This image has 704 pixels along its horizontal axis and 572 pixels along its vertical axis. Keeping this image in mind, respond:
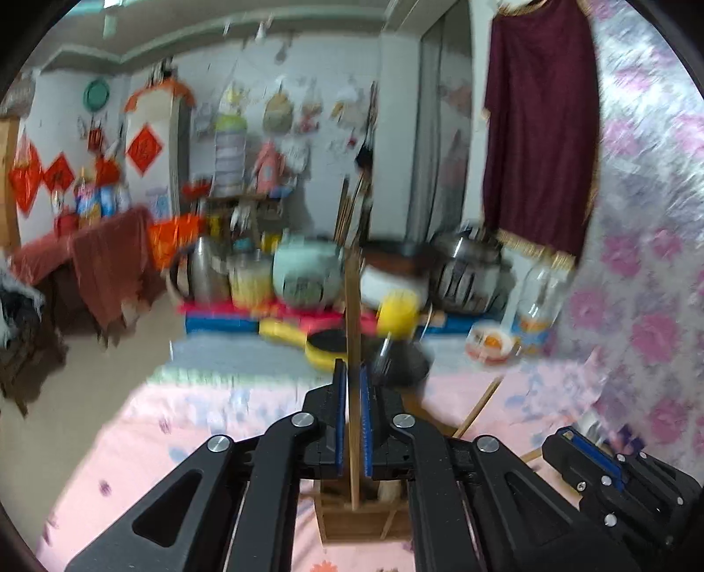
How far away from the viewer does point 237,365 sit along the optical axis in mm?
559

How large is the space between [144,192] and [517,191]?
2464 millimetres

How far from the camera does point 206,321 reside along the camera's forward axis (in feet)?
2.489

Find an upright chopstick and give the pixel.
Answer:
(352, 308)

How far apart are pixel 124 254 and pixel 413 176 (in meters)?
2.143

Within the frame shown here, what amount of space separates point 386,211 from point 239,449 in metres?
2.136

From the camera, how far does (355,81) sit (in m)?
1.649

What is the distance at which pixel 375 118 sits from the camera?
174.9 centimetres

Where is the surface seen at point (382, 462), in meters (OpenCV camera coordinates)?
(0.008, 0.043, 0.062)

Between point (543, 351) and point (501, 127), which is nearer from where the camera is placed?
point (543, 351)

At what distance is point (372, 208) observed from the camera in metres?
2.037

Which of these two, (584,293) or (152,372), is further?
(152,372)

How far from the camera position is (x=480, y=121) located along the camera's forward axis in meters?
0.862

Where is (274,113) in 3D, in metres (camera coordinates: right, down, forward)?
(-0.627, -1.476, 1.712)

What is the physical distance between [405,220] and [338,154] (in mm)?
774

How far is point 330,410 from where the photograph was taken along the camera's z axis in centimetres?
8.1

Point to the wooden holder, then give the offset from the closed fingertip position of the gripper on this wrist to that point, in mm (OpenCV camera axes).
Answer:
(361, 519), offset (8, 174, 64)

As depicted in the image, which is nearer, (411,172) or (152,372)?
(152,372)

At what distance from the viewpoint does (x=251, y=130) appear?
1778 millimetres
